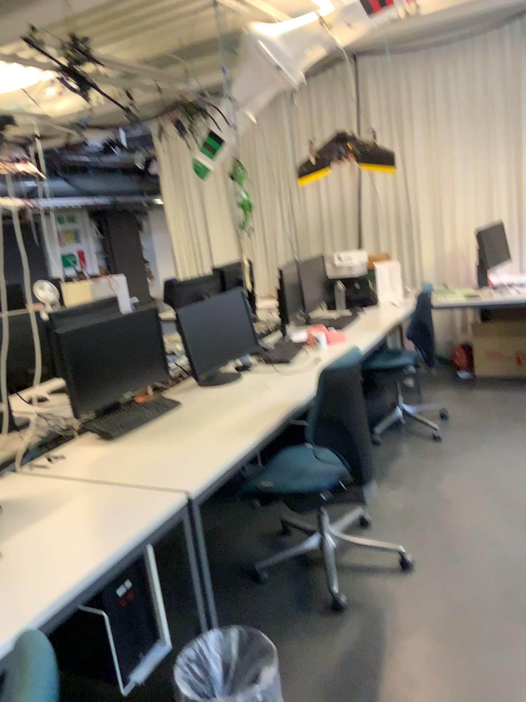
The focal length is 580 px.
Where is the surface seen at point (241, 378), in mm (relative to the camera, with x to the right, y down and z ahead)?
(-122, 157, 3109)

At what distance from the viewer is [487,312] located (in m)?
4.74

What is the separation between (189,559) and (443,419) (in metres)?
2.66

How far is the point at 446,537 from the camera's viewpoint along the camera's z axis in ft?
8.87

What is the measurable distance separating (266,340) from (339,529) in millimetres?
1321

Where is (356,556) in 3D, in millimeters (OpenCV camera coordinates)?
(417, 939, 2641)

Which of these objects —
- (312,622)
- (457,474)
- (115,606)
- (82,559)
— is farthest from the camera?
(457,474)

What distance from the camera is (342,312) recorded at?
4430 millimetres

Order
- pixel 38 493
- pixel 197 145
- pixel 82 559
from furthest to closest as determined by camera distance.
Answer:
pixel 197 145 > pixel 38 493 > pixel 82 559

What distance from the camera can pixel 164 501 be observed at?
179 cm

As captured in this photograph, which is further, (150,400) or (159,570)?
(150,400)

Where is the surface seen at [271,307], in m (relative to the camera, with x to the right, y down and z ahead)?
(0.05, -0.28, 3.85)

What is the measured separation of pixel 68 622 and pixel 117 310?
143 centimetres

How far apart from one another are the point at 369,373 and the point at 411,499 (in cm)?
71

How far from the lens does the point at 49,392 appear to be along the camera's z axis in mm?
2535

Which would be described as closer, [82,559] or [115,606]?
[82,559]

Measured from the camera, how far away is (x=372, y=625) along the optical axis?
2197 millimetres

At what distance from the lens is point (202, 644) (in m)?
1.78

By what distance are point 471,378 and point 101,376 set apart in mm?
3409

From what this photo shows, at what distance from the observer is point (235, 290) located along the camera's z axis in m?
3.35

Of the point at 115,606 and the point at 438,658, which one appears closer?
the point at 115,606

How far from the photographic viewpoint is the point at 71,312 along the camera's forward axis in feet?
8.32

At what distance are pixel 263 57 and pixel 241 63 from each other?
14 centimetres
